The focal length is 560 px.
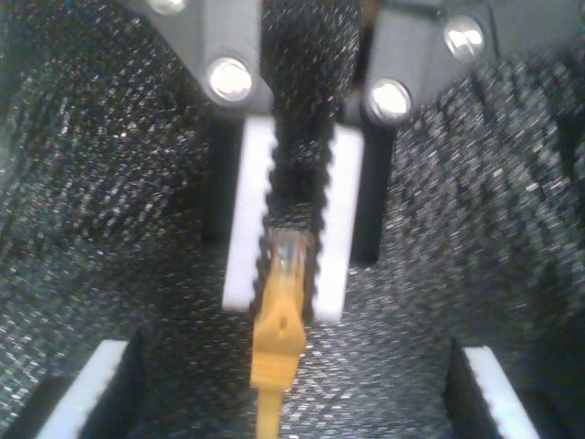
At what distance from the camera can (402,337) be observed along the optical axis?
42.3 cm

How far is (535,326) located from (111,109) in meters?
0.37

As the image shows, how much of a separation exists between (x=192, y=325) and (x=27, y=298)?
124 millimetres

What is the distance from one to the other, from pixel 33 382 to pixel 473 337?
32.9cm

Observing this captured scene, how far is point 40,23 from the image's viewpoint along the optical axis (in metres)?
0.44

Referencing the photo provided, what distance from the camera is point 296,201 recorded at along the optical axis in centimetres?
43.1

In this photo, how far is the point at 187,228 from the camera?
42.5cm

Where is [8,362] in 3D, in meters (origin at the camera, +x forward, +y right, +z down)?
(0.412, -0.214, 0.107)

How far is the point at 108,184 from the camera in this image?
0.43 meters

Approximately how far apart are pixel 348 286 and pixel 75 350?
208 millimetres

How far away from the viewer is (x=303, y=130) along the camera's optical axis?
43.4 cm

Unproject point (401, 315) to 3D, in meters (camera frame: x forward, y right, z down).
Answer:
(0.425, 0.078, 0.074)

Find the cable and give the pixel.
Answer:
(279, 339)

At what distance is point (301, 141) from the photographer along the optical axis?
1.423 feet

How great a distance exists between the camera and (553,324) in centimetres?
42.8
